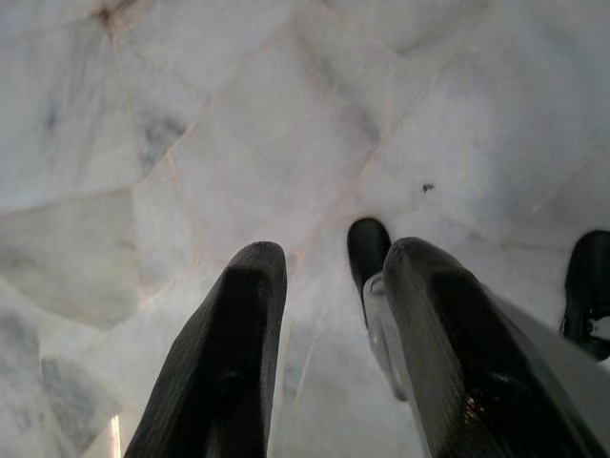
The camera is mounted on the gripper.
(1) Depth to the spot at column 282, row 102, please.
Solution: Close to 66.3 centimeters.
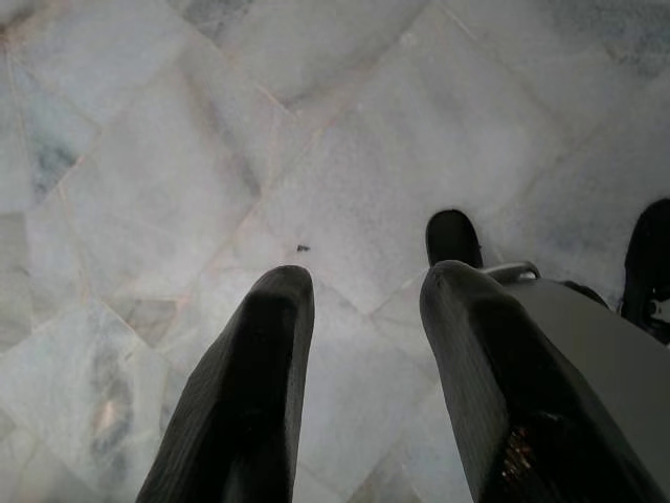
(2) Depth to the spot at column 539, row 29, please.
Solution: Close to 57.6 centimeters.
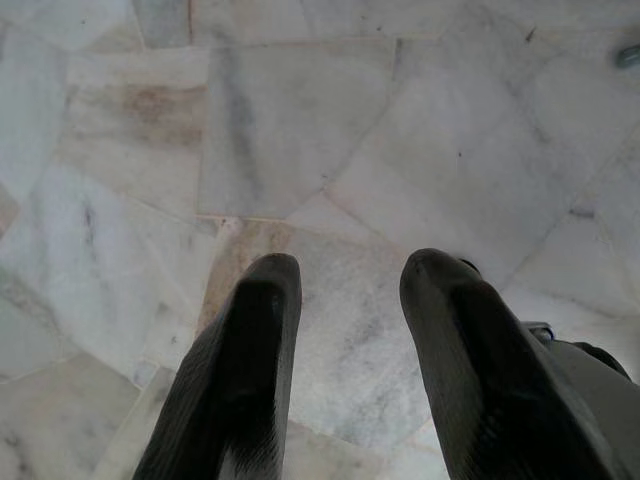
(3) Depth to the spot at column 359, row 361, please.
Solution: Close to 68.3 centimeters.
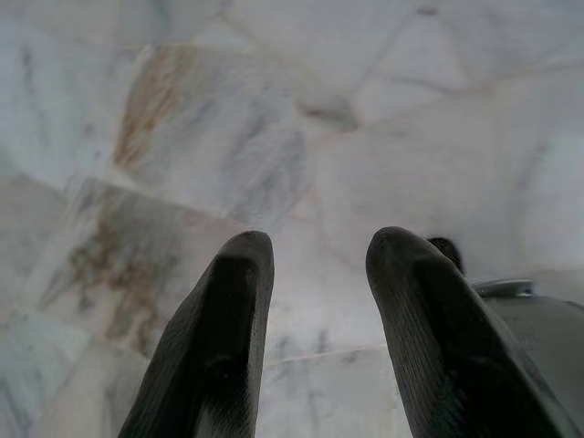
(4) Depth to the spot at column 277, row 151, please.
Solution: Close to 71.9 centimeters.
